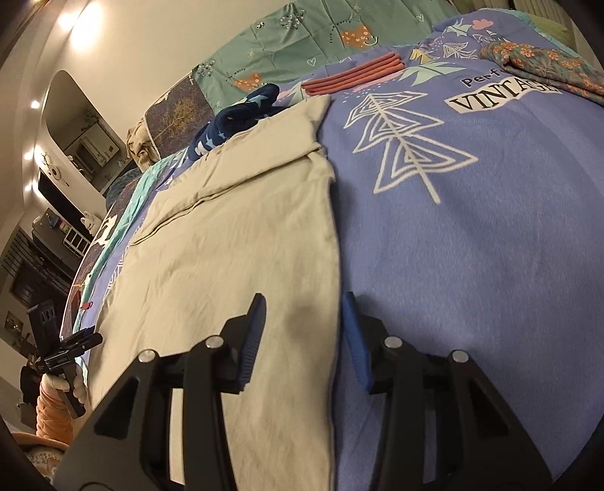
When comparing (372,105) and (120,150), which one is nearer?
(372,105)

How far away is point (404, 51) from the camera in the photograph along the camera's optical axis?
0.499 metres

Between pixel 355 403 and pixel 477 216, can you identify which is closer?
pixel 355 403

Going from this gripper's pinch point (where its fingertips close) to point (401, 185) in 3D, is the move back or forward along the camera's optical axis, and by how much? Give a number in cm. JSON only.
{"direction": "forward", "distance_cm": 2.0}

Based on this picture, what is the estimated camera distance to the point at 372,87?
0.910ft

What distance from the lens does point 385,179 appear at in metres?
0.161

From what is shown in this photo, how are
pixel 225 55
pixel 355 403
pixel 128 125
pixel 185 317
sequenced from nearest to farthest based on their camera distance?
pixel 355 403 → pixel 185 317 → pixel 225 55 → pixel 128 125

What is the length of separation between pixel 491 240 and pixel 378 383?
0.313 ft

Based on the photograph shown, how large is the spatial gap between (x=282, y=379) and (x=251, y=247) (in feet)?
0.344

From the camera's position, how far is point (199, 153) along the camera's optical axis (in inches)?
25.58

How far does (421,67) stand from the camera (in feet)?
0.796

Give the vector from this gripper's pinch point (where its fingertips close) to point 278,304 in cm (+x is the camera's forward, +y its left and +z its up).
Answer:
(0.6, 1.6, -0.3)

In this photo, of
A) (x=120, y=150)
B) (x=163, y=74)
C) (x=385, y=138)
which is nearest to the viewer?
(x=385, y=138)

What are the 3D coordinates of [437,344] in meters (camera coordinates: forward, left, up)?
(0.083, -0.061, -0.047)

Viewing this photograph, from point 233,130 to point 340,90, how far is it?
0.258 m

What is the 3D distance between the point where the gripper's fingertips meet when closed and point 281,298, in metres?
0.016

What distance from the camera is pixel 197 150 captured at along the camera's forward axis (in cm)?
64.5

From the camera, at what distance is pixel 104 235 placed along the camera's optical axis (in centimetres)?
76.1

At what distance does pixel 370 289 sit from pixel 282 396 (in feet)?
0.239

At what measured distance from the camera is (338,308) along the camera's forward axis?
0.118m

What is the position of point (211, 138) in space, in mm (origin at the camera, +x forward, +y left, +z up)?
(537, 239, 265)

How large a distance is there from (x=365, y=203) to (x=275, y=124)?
0.873ft

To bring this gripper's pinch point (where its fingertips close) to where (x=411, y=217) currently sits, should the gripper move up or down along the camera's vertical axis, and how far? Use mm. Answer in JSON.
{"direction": "up", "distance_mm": 50}

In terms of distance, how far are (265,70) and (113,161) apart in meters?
3.566

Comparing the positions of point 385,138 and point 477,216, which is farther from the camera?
point 385,138

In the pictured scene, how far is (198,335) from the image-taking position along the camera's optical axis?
0.144 metres

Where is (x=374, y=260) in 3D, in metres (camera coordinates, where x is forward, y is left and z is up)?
(0.128, -0.041, -0.012)
